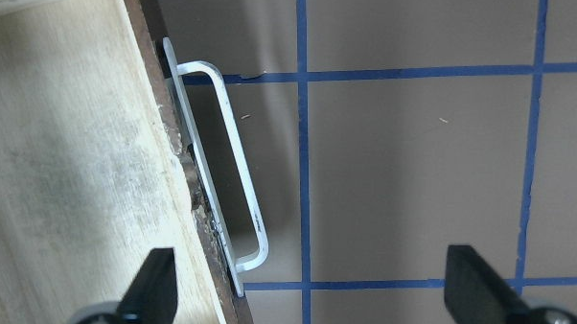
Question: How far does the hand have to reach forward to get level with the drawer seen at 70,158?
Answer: About 20.2 cm, forward only.

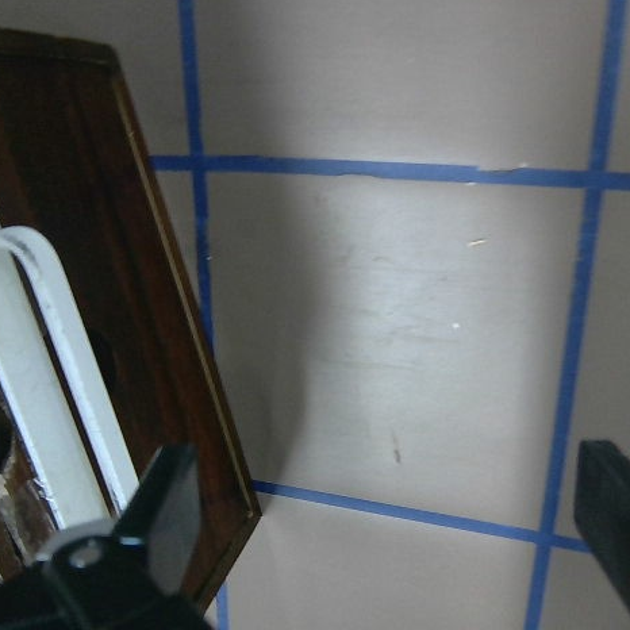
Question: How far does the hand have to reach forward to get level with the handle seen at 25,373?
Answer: About 11.0 cm, forward only.

